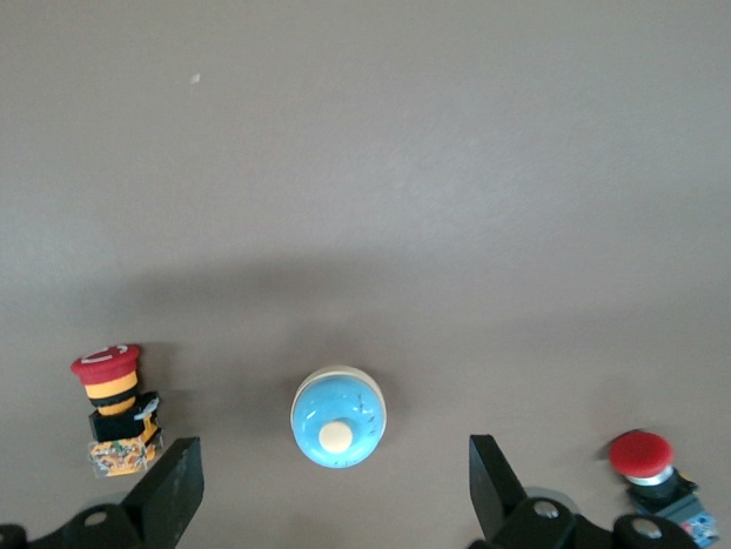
**Question:** please estimate depth for the spot at pixel (557, 413)
**Answer:** 31.9 centimetres, roughly.

**Question:** Quick check: how far is the spot at pixel (540, 29) from the spot at pixel (690, 180)?
**Answer:** About 14.3 centimetres.

**Question:** From where this photo was taken, how far away is the spot at pixel (709, 202)?
**Answer:** About 30.8 centimetres.

**Question:** Estimate how far from the lens the spot at pixel (690, 180) is.
**Answer:** 30.6 centimetres.

**Question:** The spot at pixel (507, 248) is how far from the camera?
**Answer:** About 30.7 centimetres.

**Question:** How far is the spot at pixel (557, 413) to the spot at pixel (642, 504)?
**Answer:** About 8.3 centimetres apart.

